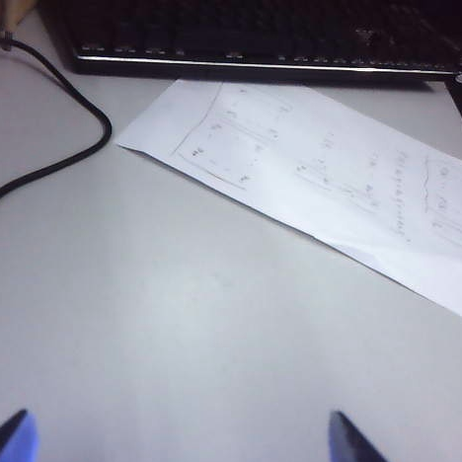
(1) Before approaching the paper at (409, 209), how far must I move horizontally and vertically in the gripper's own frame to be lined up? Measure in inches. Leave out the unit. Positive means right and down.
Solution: (5.9, 2.7)
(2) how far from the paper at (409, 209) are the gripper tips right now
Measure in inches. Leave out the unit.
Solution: 11.8
